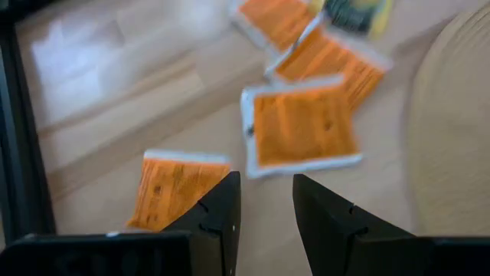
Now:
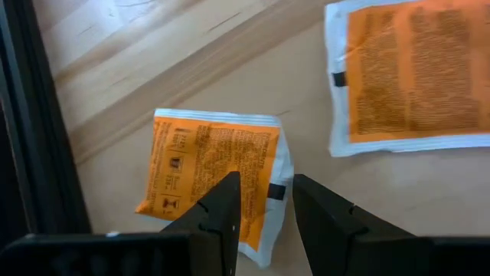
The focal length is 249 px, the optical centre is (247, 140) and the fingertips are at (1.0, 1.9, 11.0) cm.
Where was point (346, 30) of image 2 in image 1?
[252, 105]
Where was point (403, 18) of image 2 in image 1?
[281, 101]
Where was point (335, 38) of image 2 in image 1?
[247, 110]
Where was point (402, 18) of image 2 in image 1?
[280, 100]
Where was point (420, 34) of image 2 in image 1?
[289, 109]
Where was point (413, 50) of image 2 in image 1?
[287, 116]
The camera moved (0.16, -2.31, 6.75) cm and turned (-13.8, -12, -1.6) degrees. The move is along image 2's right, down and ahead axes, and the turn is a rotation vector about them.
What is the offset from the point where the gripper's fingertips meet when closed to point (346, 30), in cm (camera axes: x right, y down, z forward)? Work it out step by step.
Same point in image 1: (252, 105)
Lens distortion: small
Without the rotation = (252, 105) rotated by (13.8, 12, 1.6) degrees = (310, 39)
Disparity in x = 310 - 346 = -36 px
Pixels from centre = 310 - 247 = 63 px
Depth = (focal length × move right - pixels from centre × move ahead) / disparity = (249 × 0.16 - 63 × 6.75) / (-36) = (39.84 - 425.25) / (-36) = -385.41 / (-36) = 10.7 cm
Right of the camera = (x - centre x) × depth / focal length = (346 - 247) × 10.7 / 249 = 4.3 cm
Down from the camera = (y - centre y) × depth / focal length = (30 - 140) × 10.7 / 249 = -4.7 cm
Offset = (right, down, depth) - fingertips = (4.3, -4.7, 10.7) - (1.0, 1.9, 11.0) = (3.3, -6.6, -0.3) cm
Between the fingers? no
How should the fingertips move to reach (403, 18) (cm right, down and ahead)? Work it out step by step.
Same point in image 1: (281, 101)
Lens distortion: small
Without the rotation = (281, 101) rotated by (13.8, 12, 1.6) degrees = (344, 33)
Disparity in x = 344 - 403 = -59 px
Pixels from centre = 344 - 247 = 97 px
Depth = (focal length × move right - pixels from centre × move ahead) / disparity = (249 × 0.16 - 97 × 6.75) / (-59) = (39.84 - 654.75) / (-59) = -614.91 / (-59) = 10.4 cm
Right of the camera = (x - centre x) × depth / focal length = (403 - 247) × 10.4 / 249 = 6.5 cm
Down from the camera = (y - centre y) × depth / focal length = (18 - 140) × 10.4 / 249 = -5.1 cm
Offset = (right, down, depth) - fingertips = (6.5, -5.1, 10.4) - (1.0, 1.9, 11.0) = (5.5, -7.0, -0.6) cm
Between the fingers? no
